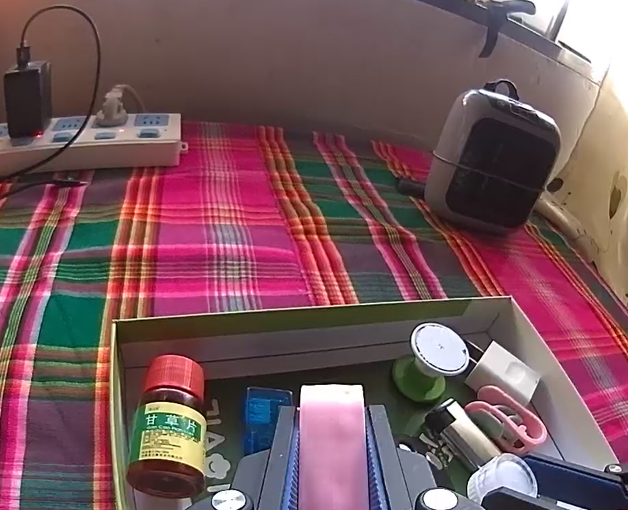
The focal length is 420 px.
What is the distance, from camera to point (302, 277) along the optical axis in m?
0.285

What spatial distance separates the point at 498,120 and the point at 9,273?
0.401m

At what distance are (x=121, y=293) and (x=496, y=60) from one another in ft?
1.769

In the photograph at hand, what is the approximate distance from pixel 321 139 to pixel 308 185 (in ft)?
0.402

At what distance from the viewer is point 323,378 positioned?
220 millimetres

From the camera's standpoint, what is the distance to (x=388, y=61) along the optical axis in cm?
49.8

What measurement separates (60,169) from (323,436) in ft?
1.146

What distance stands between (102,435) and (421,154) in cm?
48.9

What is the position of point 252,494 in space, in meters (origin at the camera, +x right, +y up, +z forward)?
(-0.013, -0.050, 0.078)

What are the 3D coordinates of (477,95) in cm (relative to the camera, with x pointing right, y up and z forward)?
(14.5, 14.9, 34.3)

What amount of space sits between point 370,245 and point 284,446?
0.834 feet

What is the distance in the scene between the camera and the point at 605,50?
452 mm

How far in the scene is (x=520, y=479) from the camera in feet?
0.477

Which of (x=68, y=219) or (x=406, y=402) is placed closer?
(x=406, y=402)

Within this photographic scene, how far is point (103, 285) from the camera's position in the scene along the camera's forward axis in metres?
0.236

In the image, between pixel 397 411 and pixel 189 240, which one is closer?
pixel 397 411

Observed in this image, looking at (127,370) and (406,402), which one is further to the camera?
(406,402)

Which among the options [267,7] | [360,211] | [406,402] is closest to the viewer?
[406,402]

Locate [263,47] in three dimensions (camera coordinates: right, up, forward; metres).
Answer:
(-0.063, 0.257, 0.473)

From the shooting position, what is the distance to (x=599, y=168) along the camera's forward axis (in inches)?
21.10

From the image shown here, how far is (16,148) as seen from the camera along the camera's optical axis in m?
0.305

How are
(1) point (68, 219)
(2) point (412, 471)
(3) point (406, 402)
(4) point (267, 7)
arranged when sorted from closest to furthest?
1. (2) point (412, 471)
2. (3) point (406, 402)
3. (1) point (68, 219)
4. (4) point (267, 7)

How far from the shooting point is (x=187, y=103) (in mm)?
496
